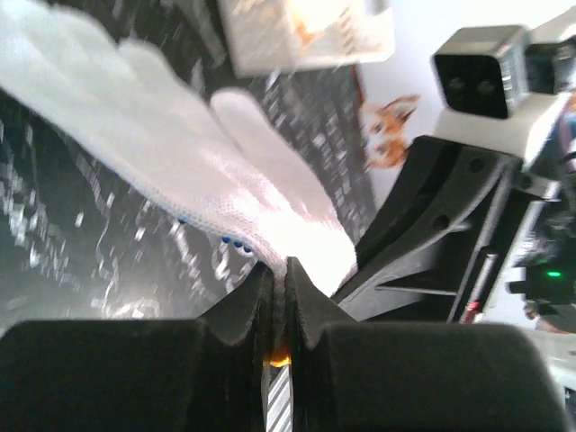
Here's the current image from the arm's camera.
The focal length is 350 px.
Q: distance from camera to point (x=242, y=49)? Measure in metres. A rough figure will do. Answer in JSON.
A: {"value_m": 0.36}
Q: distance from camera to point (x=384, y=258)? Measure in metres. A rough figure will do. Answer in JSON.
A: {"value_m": 0.17}
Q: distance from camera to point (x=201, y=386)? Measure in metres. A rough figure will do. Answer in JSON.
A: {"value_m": 0.04}
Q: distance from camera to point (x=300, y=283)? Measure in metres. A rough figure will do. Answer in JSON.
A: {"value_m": 0.11}
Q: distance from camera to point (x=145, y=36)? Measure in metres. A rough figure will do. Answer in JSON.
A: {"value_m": 0.29}
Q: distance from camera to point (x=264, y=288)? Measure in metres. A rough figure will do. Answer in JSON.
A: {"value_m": 0.10}
